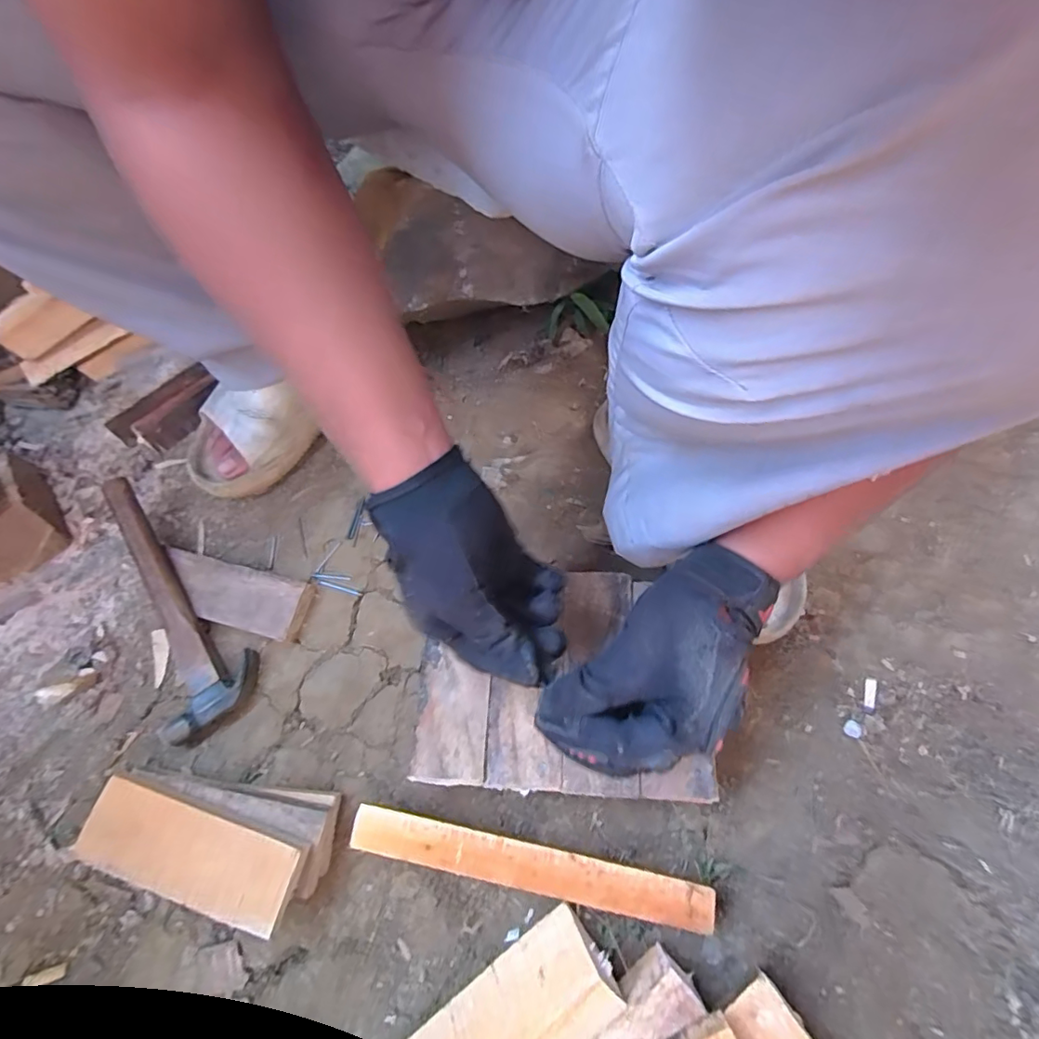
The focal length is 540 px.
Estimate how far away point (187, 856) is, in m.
0.406
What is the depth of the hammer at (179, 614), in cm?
53.2
